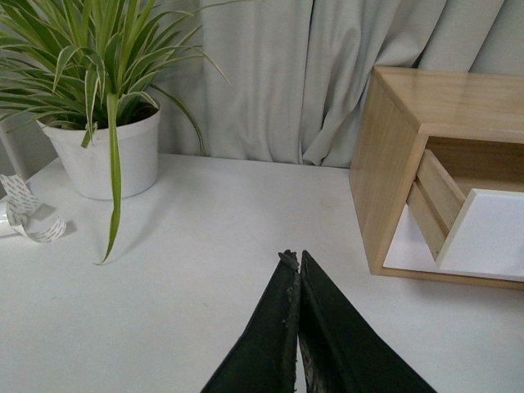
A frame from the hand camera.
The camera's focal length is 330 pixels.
| TCP lateral offset to the drawer at <491, 233> | 164 mm to the right |
| the drawer at <491, 233> along-axis offset from the jaw tips | 121 mm |
